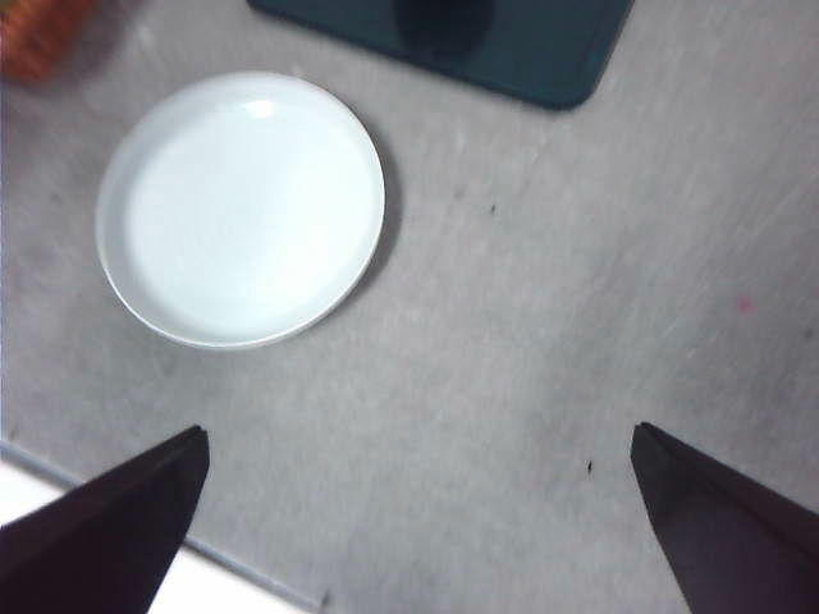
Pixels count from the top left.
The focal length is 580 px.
Query: How far is it, along the gripper's heading, from the fingertips to the brown wicker basket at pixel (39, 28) in centimetres?
Result: 32.9 cm.
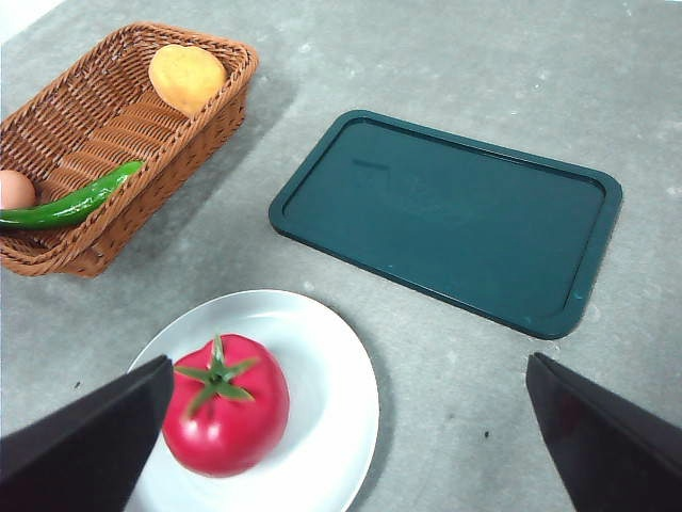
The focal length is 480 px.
Query: How far is it, along the gripper's heading, from the fingertips to the tomato in centimetres?
Result: 12.1 cm.
